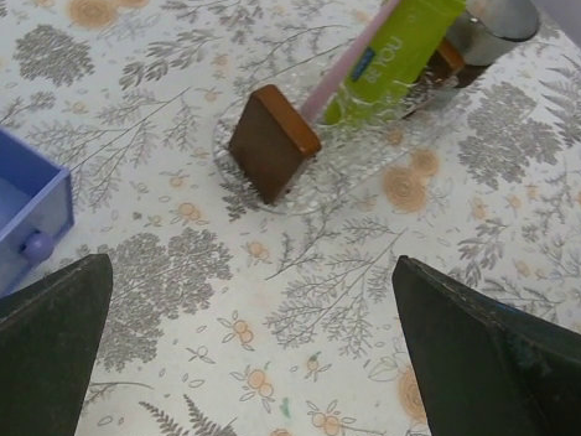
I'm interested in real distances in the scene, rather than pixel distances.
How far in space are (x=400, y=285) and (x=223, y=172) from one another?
0.26 meters

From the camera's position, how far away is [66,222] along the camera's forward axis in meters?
0.32

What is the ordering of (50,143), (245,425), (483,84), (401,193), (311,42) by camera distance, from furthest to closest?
(483,84)
(311,42)
(401,193)
(50,143)
(245,425)

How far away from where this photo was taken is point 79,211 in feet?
1.10

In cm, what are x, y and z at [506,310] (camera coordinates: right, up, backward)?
(4.4, -1.9, -10.3)

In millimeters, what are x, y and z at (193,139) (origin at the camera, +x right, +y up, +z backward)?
(-78, 64, -389)

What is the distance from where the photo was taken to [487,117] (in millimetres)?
516

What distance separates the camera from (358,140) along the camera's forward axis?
1.443 feet

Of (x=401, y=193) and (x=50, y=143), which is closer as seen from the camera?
(x=50, y=143)

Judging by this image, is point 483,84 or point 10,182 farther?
point 483,84

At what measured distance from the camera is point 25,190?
0.32m

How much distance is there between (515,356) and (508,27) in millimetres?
424

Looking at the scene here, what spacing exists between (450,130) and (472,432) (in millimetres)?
427

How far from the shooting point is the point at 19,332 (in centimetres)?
9.0

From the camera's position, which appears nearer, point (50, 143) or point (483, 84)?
point (50, 143)

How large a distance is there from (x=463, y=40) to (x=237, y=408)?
13.16 inches

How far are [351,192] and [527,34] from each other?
19.4 centimetres

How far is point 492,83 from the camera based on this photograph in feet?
1.77

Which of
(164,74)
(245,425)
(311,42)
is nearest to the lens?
(245,425)

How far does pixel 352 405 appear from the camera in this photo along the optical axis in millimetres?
347

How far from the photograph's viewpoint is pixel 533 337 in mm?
87

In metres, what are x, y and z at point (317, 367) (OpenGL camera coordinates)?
(0.019, -0.106, -0.349)

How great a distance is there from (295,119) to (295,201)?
0.09m
